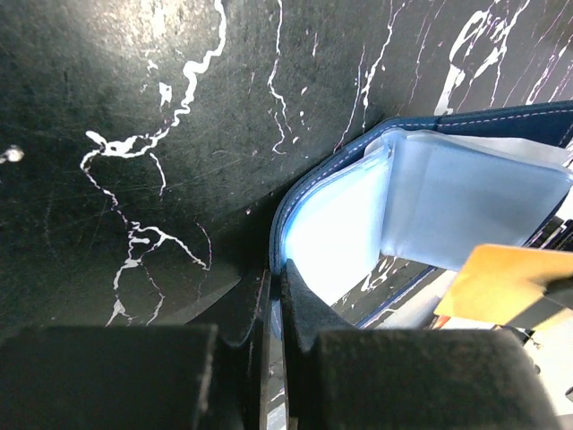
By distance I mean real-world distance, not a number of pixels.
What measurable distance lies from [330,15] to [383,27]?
0.082ft

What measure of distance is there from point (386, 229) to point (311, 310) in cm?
10.6

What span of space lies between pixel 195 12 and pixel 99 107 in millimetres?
27

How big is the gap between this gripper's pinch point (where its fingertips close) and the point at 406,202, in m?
0.07

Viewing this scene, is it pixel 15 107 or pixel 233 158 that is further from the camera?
pixel 233 158

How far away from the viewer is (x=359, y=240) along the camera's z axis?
0.568 feet

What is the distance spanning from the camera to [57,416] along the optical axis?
29 mm

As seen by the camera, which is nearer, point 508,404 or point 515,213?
point 508,404

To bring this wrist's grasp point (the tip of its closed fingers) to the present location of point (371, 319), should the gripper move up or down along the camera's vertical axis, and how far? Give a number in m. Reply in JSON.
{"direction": "down", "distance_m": 0.089}

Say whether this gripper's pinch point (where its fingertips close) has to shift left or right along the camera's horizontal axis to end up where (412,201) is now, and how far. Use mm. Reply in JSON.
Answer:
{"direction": "right", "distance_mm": 63}

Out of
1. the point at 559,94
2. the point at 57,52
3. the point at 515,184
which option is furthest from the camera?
the point at 559,94

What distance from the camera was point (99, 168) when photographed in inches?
3.08

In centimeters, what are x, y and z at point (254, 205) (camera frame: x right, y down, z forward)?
(-0.9, -0.4, 12.3)

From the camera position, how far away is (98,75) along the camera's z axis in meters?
0.07

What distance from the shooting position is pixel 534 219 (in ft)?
0.48

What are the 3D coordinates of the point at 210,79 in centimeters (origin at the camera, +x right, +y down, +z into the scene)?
(-1.6, -3.3, 8.2)

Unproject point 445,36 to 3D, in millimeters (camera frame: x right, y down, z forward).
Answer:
(63, -70, 133)

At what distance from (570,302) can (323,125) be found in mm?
114

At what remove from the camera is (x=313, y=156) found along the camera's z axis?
12.7 cm

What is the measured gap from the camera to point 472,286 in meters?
0.15

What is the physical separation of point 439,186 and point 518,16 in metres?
0.09

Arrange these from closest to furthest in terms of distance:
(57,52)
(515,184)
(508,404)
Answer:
(508,404) < (57,52) < (515,184)

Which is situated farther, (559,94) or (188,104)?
(559,94)

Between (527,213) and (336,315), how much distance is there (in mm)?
111

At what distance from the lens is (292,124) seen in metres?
0.11

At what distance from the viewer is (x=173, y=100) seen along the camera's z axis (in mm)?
80

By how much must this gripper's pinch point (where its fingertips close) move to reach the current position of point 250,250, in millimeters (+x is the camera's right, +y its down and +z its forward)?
(-10, -6, -11)
